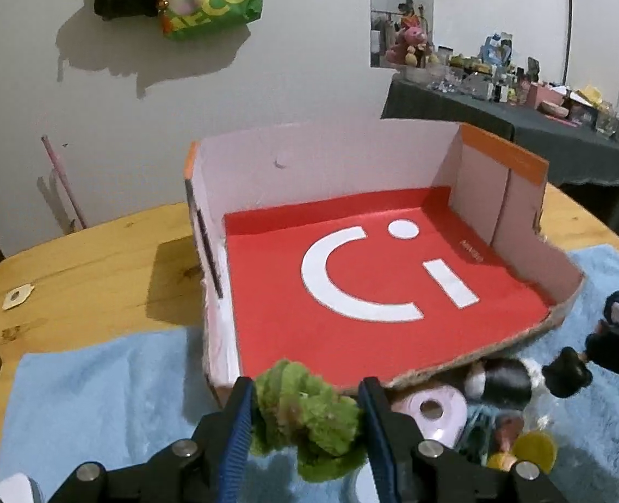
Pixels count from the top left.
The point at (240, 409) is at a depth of 91 mm.
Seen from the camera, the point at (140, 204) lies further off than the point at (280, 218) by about 892 mm.
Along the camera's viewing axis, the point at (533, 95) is 1108 mm out.
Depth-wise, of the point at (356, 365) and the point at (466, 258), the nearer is the point at (356, 365).
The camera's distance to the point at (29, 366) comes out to 202 mm.
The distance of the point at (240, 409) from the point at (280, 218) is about 259 mm.
